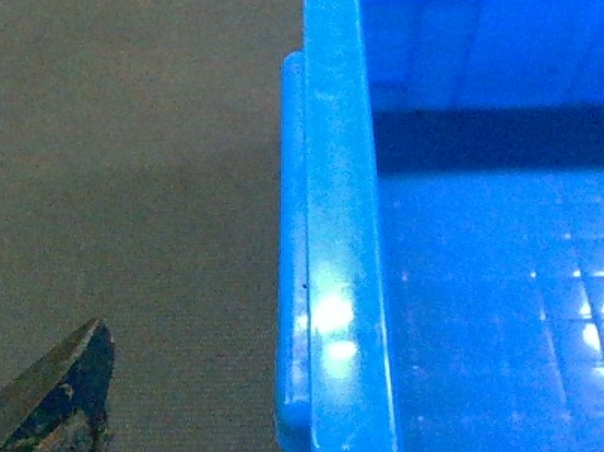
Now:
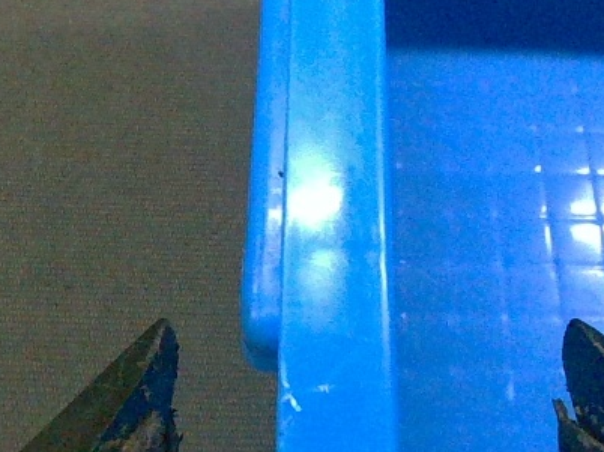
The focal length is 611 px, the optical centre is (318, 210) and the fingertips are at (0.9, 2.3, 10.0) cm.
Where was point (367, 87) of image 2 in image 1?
[365, 218]
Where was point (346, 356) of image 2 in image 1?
[362, 422]
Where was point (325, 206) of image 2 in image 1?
[339, 309]
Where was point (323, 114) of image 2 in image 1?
[334, 240]
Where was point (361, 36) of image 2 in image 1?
[359, 181]
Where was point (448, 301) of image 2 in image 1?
[460, 402]
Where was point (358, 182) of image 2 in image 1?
[363, 289]
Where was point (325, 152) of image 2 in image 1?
[337, 268]
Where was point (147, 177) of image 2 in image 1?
[178, 301]
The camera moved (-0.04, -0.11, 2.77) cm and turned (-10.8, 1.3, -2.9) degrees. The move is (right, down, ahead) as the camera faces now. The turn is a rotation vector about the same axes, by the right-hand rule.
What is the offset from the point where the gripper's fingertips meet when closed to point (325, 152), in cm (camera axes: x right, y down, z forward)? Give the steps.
In image 1: (337, 268)
Lens distortion: small
With the camera's turn undone = (337, 268) rotated by (10.8, -1.3, 2.9) degrees = (323, 153)
Parallax in x = 323 − 325 = -2 px, too small to triangulate
Depth by eye ≈ 8.5 cm
Right of the camera = (x − centre x) × depth / focal length = (325 − 318) × 8.5 / 611 = 0.1 cm
Down from the camera = (y − centre y) × depth / focal length = (152 − 210) × 8.5 / 611 = -0.8 cm
Offset = (right, down, depth) − fingertips = (0.1, -0.8, 8.5) − (0.9, 2.3, 10.0) = (-0.8, -3.1, -1.5) cm
Between the fingers? no
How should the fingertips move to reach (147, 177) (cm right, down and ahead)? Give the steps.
In image 1: (178, 301)
Lens distortion: small
With the camera's turn undone = (178, 301) rotated by (10.8, -1.3, 2.9) degrees = (163, 178)
Parallax in x = 163 − 147 = 16 px
Pixels from centre = 163 − 318 = -155 px
Depth = (focal length × move right − pixels from centre × move ahead) / parallax = (611 × (-0.04) − (-155) × 2.77) / 16 = (-24.44 − (-429.35)) / 16 = 404.91 / 16 = 25.3 cm
Right of the camera = (x − centre x) × depth / focal length = (147 − 318) × 25.3 / 611 = -7.1 cm
Down from the camera = (y − centre y) × depth / focal length = (177 − 210) × 25.3 / 611 = -1.4 cm
Offset = (right, down, depth) − fingertips = (-7.1, -1.4, 25.3) − (0.9, 2.3, 10.0) = (-8.0, -3.7, 15.3) cm
Between the fingers? no
